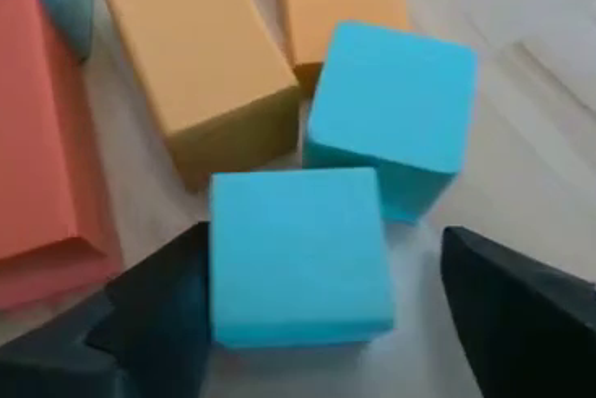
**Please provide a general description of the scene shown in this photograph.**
Several coloured blocks rest on a pale surface, including two bright blue cubes, two light orange blocks and a red block at the left. Two dark gripper fingers extend into the view from the lower corners, on either side of the nearest blue cube.

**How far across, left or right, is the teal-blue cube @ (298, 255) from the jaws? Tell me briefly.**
Estimate: 0.8 cm left.

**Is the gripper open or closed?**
It is open.

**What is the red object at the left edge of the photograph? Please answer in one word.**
Block

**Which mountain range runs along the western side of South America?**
The Andes

